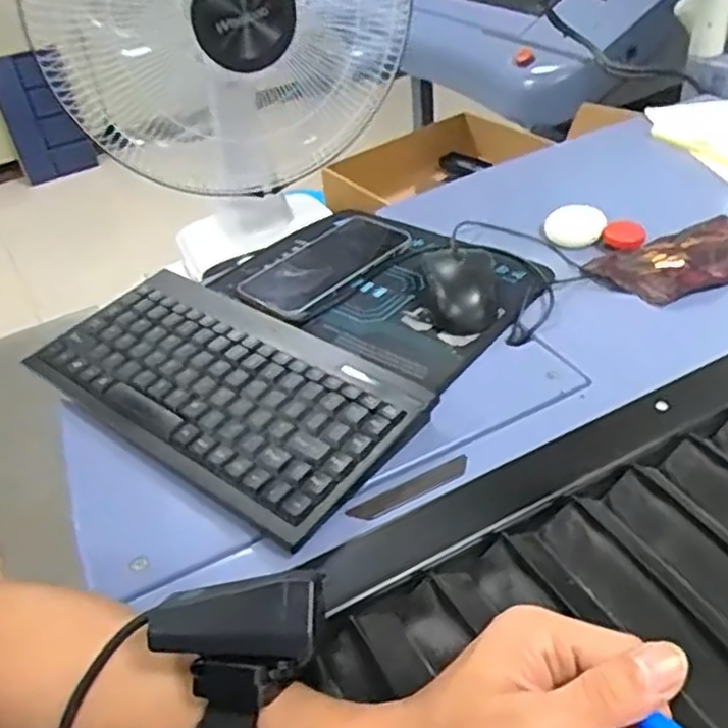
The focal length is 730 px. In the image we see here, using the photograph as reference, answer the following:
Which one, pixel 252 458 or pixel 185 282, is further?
pixel 185 282

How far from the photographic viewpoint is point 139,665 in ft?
1.036

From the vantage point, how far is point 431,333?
0.582m

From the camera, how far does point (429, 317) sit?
1.944 ft

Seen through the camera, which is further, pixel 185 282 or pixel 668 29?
pixel 668 29

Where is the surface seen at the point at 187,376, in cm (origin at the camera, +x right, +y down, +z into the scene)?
(-12.7, 0.9, 52.2)

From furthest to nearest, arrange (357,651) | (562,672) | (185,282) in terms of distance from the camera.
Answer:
1. (185,282)
2. (357,651)
3. (562,672)

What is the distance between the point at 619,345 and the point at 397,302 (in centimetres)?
18.3

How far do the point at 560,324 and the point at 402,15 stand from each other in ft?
1.987

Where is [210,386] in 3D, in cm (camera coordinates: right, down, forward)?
(-10.8, 1.6, 51.0)

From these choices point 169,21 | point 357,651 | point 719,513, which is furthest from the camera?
point 169,21

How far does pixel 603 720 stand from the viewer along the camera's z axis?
0.252m

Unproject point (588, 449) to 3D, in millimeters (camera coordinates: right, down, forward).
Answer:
(148, 56, 477)

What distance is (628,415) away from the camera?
0.498 metres

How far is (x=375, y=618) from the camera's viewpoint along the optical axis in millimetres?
396

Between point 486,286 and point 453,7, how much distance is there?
4.292 ft

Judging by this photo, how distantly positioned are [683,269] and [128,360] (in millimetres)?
458

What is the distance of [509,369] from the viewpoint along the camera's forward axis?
541 millimetres

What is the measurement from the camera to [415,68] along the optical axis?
6.030 feet

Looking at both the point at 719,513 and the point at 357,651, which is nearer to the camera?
the point at 357,651

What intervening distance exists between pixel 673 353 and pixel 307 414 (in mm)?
277

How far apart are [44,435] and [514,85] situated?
146.3 centimetres

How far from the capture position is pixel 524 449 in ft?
1.572
